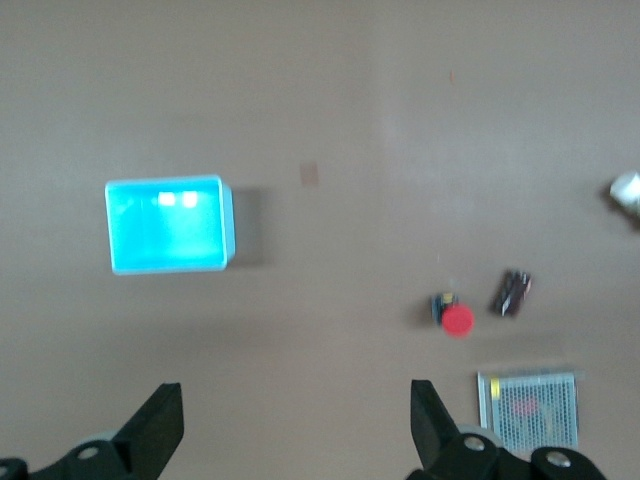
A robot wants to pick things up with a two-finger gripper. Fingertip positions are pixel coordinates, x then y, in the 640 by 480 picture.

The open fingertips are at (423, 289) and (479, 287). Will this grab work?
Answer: No

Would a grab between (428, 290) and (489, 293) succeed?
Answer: No

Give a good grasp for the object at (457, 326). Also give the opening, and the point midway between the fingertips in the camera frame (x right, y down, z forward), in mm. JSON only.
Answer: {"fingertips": [[434, 330], [465, 296]], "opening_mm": 59, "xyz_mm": [162, 89, 496]}

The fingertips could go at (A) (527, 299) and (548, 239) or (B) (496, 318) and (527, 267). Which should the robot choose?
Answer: B

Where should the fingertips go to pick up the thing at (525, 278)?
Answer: [[496, 321], [522, 262]]

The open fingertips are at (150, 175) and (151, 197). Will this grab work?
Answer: Yes

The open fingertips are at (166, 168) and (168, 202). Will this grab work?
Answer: Yes

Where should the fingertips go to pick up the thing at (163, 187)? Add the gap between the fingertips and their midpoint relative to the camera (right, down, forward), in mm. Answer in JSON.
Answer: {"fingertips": [[171, 174], [173, 195]], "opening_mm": 27, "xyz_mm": [-192, -75, 492]}

